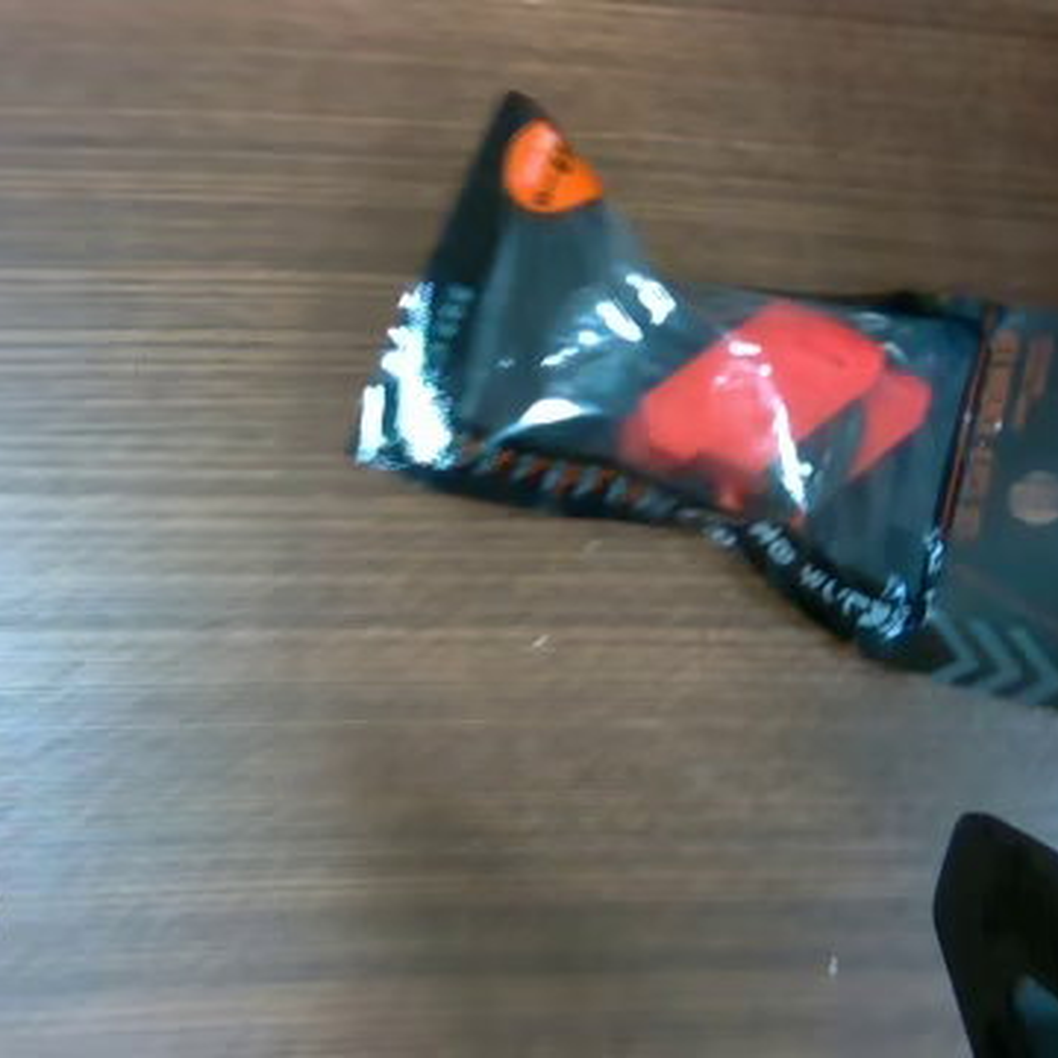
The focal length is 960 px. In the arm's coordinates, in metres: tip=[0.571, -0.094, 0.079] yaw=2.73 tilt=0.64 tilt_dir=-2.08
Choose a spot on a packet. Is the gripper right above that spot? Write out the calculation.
Packet: at (883, 439)
Going straight down, the gripper lands at: (424, 790)
Gap right in the image ≈ 0.088 m
Gap up in the image ≈ 0.068 m
Image right, in the arm's axes = (cos(yaw), sin(yaw)) = (cos(2.73), sin(2.73)) = (-0.916, 0.400)
Image up, in the arm's axes = (-sin(yaw), cos(yaw)) = (-0.400, -0.916)
Move = gap right × image right + gap up × image up = 0.088 × (-0.916, 0.400) + 0.068 × (-0.400, -0.916) = (-0.108, -0.027) m
Goal = tip + move = (0.571, -0.094) + (-0.108, -0.027) = (0.463, -0.121) m
Length of the move = √((-0.108)² + (-0.027)²) = 0.111 m
Lined up (within 0.02 m)? 0.111 ≥ 0.02, so no
